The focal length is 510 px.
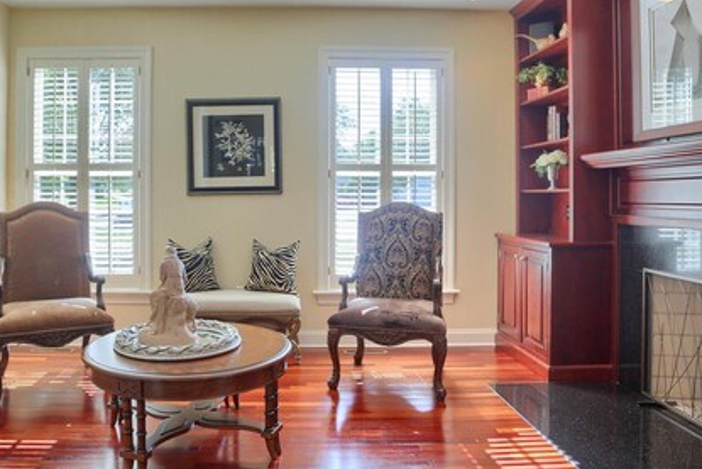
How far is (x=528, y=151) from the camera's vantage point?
4349mm

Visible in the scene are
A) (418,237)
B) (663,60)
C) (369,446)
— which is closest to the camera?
(369,446)

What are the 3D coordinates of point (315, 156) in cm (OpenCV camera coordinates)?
(-30, -65, 417)

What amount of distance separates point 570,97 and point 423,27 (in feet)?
4.37

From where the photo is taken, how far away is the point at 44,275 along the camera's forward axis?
3.30 m

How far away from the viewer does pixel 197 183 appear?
160 inches

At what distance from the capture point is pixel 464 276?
444cm

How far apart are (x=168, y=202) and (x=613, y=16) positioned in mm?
3481

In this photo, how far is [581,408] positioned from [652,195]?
1.32 m

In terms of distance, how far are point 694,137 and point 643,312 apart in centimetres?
115

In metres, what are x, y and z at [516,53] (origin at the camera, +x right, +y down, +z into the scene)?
(1.36, -1.52, 4.36)

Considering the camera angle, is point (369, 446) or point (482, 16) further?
point (482, 16)

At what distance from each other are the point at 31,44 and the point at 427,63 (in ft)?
10.8

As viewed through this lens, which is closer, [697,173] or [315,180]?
[697,173]

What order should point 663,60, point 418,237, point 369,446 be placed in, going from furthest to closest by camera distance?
1. point 418,237
2. point 663,60
3. point 369,446

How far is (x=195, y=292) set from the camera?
12.5ft

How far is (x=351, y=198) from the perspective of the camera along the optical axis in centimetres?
426

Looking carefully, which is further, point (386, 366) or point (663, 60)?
point (386, 366)

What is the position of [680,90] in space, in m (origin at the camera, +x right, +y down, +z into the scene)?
(1.80, -0.81, 3.02)

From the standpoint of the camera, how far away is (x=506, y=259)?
168 inches

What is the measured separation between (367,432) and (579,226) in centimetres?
198

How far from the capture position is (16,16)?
380 cm

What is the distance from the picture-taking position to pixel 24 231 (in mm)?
3254
